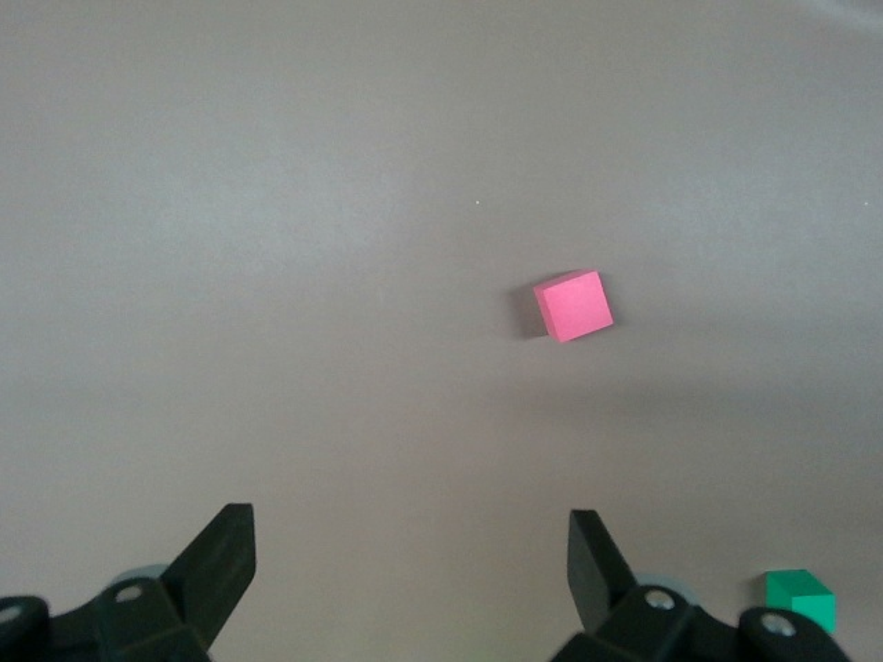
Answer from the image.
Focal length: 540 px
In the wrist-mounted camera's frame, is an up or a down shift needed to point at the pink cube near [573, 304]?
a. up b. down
a
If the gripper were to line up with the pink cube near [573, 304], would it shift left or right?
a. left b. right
b
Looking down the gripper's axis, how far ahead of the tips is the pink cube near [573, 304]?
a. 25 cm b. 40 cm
b
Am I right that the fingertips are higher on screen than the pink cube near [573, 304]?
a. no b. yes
a
